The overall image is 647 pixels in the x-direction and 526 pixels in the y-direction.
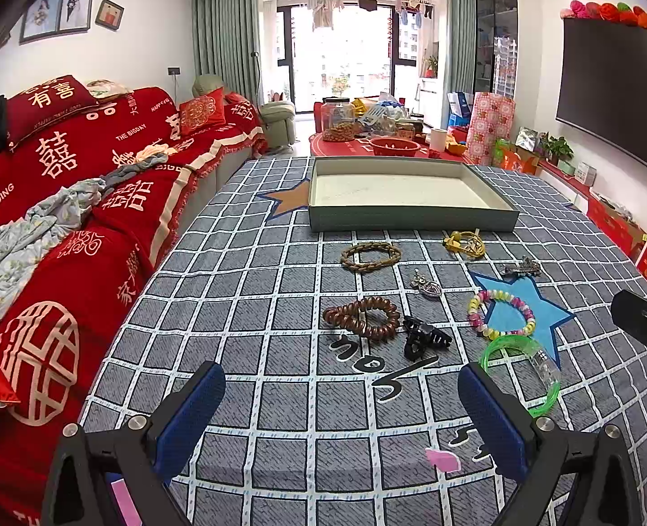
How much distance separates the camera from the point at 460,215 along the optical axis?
0.32 m

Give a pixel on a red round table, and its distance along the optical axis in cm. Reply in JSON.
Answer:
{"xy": [340, 148], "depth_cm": 109.5}

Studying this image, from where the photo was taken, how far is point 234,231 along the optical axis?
1.168ft

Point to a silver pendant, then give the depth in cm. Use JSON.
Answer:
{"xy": [426, 284], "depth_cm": 24.8}

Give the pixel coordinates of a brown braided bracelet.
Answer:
(370, 256)

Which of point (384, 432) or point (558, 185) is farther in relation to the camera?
point (558, 185)

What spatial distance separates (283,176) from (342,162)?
0.378 ft

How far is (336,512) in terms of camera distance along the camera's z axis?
4.26 inches

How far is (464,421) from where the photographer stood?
145mm

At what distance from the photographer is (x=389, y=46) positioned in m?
3.52

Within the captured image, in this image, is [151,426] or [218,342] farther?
[218,342]

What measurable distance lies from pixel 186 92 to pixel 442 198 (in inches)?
127.07

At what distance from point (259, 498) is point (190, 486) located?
0.05 meters

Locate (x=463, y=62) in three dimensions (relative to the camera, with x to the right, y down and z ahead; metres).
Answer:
(1.632, -2.501, 2.419)

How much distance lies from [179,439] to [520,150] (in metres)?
2.82

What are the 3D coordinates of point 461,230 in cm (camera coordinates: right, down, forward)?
(18.0, -4.5, 33.3)

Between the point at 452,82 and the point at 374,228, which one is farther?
the point at 452,82

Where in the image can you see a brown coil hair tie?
(363, 317)

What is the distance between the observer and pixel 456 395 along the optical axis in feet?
0.53

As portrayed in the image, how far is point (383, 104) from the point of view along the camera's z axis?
52.72 inches

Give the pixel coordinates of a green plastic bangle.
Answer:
[524,371]

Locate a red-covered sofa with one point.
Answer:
(89, 163)

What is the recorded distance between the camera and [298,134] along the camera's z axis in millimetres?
3328
